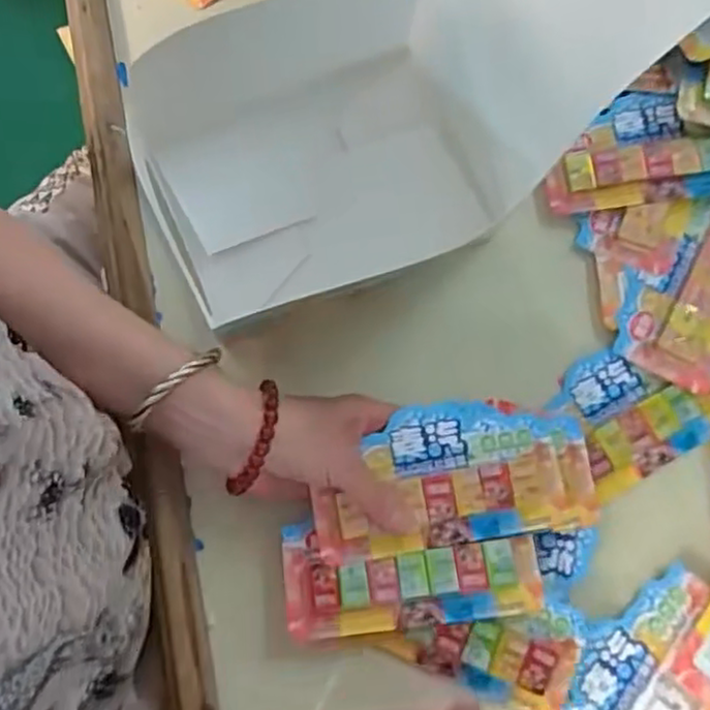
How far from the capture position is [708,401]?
0.462 metres

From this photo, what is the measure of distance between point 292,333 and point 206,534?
0.136m

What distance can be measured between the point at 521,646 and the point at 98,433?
0.270 metres

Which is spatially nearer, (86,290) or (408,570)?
(86,290)

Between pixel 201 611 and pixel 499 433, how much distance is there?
206mm

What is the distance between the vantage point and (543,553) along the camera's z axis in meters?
0.455

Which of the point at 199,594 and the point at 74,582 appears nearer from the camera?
the point at 74,582

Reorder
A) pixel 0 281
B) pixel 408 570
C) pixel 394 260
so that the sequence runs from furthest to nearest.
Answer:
1. pixel 394 260
2. pixel 408 570
3. pixel 0 281

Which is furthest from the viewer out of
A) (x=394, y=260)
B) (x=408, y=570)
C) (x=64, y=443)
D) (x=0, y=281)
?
(x=394, y=260)

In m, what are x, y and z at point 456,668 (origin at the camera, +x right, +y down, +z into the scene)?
(0.057, 0.174, 0.439)

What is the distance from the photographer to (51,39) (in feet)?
3.895

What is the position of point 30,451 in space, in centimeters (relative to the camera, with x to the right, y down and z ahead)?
(-13.1, 3.6, 28.7)

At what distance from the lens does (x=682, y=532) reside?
1.531 feet

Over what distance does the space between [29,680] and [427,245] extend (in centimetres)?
32.2

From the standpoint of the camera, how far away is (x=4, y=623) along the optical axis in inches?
10.66

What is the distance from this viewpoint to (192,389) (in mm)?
386

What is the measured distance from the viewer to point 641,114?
1.570ft

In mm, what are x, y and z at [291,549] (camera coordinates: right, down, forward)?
(-39, 110, 437)

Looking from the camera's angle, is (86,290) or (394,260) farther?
(394,260)

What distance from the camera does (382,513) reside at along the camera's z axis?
1.355 feet

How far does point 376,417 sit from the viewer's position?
0.437 metres

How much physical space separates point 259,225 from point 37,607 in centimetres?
26.0

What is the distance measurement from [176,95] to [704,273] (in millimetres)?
356
